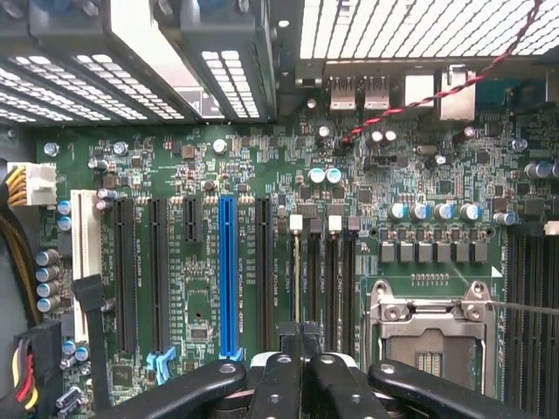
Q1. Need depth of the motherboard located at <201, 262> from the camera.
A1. around 20.2 cm

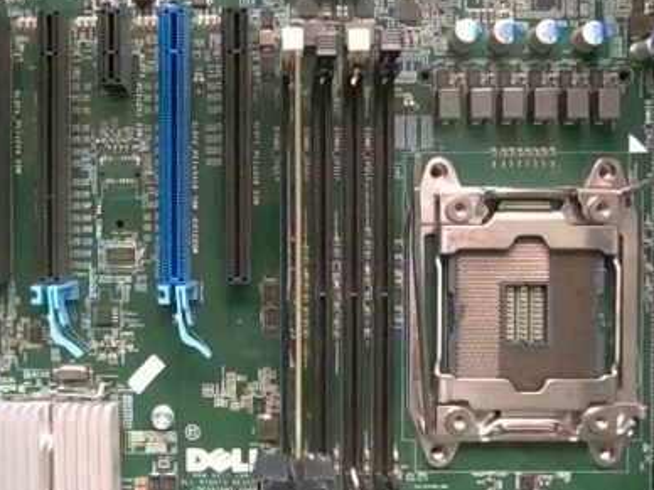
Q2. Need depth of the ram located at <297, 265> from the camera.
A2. around 21.5 cm

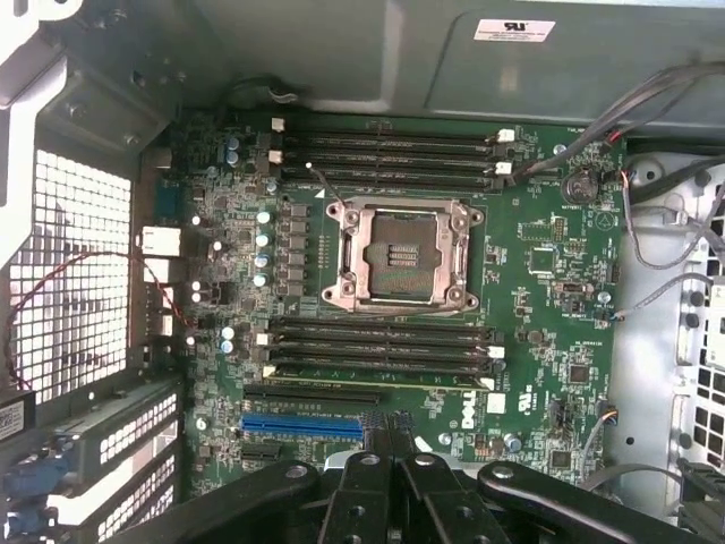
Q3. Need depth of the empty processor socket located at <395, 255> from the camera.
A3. around 29.4 cm

